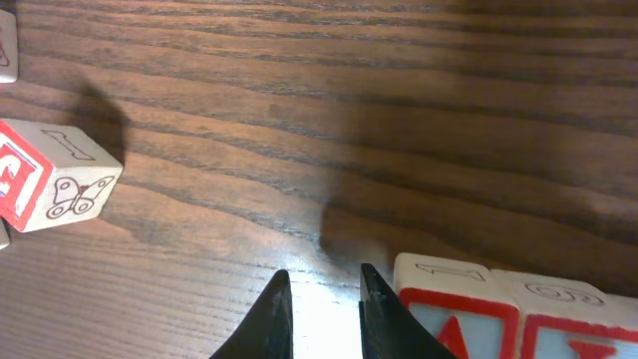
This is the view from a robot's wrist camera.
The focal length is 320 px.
Starting above the butterfly cube near 55,179, does the gripper need to move right in the image to reach the red-framed neighbour cube near 577,324? -> yes
Asked which side of the red-framed neighbour cube near 577,324 the butterfly cube near 55,179 is on, which answer would be a lie, right or left? -> right
